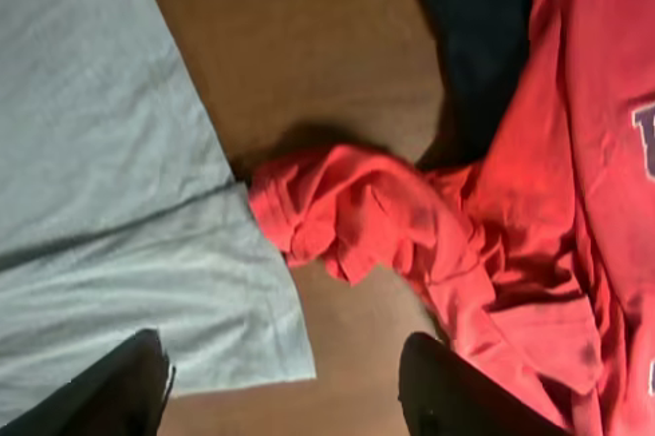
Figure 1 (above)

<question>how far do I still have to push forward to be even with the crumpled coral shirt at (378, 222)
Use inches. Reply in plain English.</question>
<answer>Close to 6.0 inches.</answer>
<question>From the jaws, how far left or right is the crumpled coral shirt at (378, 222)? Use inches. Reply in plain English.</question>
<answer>Should be 2.2 inches right.</answer>
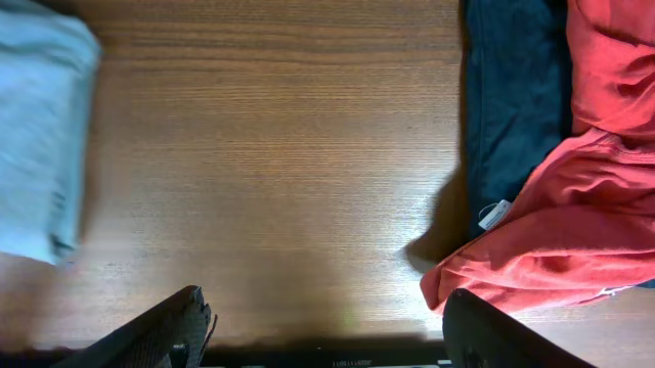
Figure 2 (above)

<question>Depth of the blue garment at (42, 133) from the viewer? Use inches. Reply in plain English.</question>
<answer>It's 10.8 inches away.</answer>
